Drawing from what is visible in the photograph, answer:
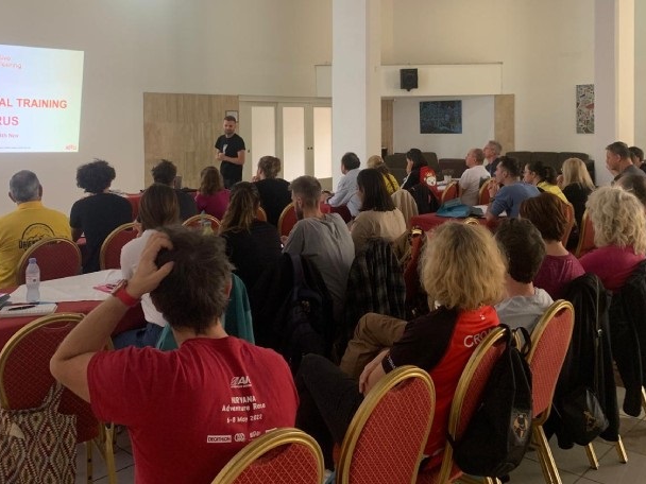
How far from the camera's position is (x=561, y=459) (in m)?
3.57

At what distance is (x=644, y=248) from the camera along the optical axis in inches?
146

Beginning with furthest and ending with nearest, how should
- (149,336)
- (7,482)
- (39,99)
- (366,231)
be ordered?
(39,99) → (366,231) → (149,336) → (7,482)

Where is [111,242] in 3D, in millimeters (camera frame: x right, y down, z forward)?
(-1333, 3, 4654)

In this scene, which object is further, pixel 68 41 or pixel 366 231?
pixel 68 41

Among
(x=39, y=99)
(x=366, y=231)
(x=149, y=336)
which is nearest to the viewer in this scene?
(x=149, y=336)

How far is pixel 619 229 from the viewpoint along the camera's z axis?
3.60m

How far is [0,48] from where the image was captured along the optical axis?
30.6ft

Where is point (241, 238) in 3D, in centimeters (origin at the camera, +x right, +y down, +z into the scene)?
(-42, -2, 388)

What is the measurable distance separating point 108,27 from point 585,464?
9.26 metres

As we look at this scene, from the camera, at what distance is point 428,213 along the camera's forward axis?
737 cm

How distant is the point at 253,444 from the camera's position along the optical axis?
1560mm

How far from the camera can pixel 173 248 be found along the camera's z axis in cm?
187

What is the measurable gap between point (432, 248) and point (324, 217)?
1.71 metres

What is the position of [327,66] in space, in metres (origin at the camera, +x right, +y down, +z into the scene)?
(0.09, -3.36, 14.19)

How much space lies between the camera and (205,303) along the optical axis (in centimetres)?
184

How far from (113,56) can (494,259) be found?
9.35 metres

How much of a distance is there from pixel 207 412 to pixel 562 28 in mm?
14249

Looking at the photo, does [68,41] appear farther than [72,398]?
Yes

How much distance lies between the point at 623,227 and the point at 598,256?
177 millimetres

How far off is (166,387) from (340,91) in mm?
9557

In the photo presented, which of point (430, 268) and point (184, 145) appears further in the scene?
point (184, 145)

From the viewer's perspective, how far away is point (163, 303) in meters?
1.86
